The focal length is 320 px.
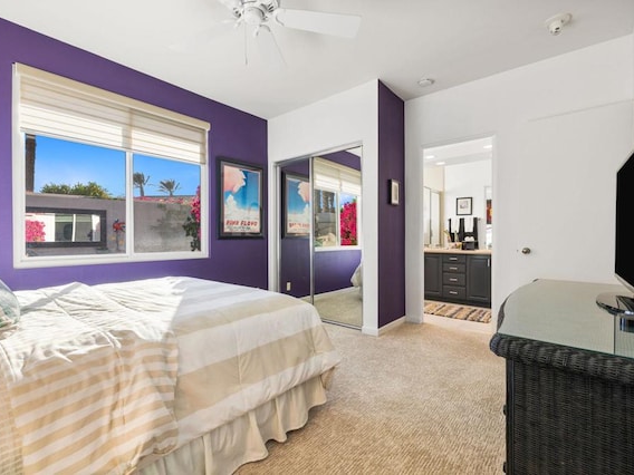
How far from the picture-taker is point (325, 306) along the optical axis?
4.24m

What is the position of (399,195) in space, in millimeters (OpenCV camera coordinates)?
(958, -494, 3790)

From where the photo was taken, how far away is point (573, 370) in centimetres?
70

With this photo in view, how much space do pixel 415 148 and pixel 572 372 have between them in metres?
3.48

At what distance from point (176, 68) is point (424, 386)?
11.6ft

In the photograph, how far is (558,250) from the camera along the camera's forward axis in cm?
288

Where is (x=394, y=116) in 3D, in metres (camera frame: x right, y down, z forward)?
(0.89, -1.40, 3.72)

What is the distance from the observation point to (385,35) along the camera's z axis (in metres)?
2.62

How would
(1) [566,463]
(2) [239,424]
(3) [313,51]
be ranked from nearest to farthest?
1. (1) [566,463]
2. (2) [239,424]
3. (3) [313,51]

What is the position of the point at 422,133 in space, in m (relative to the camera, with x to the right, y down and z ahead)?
(1.23, -1.23, 3.80)

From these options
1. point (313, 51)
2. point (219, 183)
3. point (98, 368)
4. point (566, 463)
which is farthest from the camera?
point (219, 183)

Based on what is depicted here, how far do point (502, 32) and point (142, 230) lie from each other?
3744 millimetres

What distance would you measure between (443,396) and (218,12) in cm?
313

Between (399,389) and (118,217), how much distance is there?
296 centimetres

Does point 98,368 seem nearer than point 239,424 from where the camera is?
Yes

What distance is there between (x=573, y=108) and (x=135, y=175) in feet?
13.7

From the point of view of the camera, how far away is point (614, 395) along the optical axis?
2.23 feet

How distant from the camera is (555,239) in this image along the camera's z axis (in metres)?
2.90

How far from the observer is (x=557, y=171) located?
114 inches

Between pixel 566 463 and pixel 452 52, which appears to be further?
pixel 452 52

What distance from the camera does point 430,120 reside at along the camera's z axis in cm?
375

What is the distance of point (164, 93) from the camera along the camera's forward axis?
3.34 metres

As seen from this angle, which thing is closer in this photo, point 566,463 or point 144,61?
point 566,463
